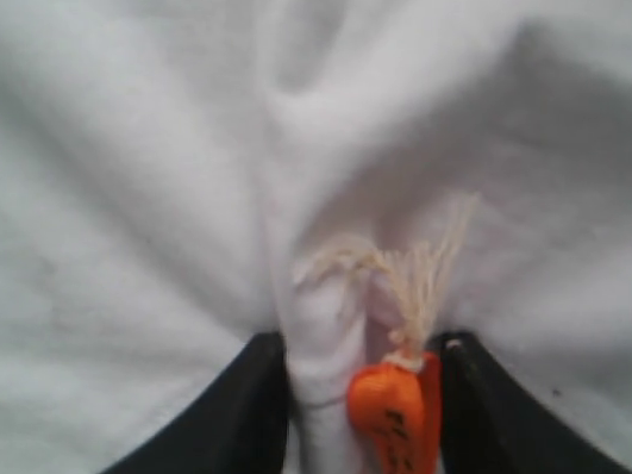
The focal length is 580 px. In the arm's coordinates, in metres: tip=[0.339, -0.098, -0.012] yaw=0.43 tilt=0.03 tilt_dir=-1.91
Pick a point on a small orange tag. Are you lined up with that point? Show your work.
Small orange tag: pixel (393, 431)
Where the gripper would land: (370, 377)
Offset right in the image ≈ 0.004 m
Offset up in the image ≈ 0.000 m
Image right, in the arm's axes = (cos(yaw), sin(yaw)) = (cos(0.43), sin(0.43)) = (0.909, 0.417)
Image up, in the arm's axes = (-sin(yaw), cos(yaw)) = (-0.417, 0.909)
Move = offset right × image right + offset up × image up = 0.004 × (0.909, 0.417) + 0.000 × (-0.417, 0.909) = (0.004, 0.002) m
Goal = tip + move = (0.339, -0.098) + (0.004, 0.002) = (0.343, -0.096) m
Distance to move = √(0.004² + 0.002²) = 0.004 m
Lined up (within 0.02 m)? 0.004 < 0.02, so yes
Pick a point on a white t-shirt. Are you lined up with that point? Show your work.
White t-shirt: pixel (139, 175)
Where the gripper would land: (370, 377)
Offset right in the image ≈ -0.042 m
Offset up in the image ≈ 0.041 m
Image right, in the arm's axes = (cos(yaw), sin(yaw)) = (cos(0.43), sin(0.43)) = (0.909, 0.417)
Image up, in the arm's axes = (-sin(yaw), cos(yaw)) = (-0.417, 0.909)
Move = offset right × image right + offset up × image up = -0.042 × (0.909, 0.417) + 0.041 × (-0.417, 0.909) = (-0.055, 0.020) m
Goal = tip + move = (0.339, -0.098) + (-0.055, 0.020) = (0.284, -0.078) m
Distance to move = √((-0.055)² + 0.020²) = 0.059 m
Lined up (within 0.02 m)? 0.059 ≥ 0.02, so no
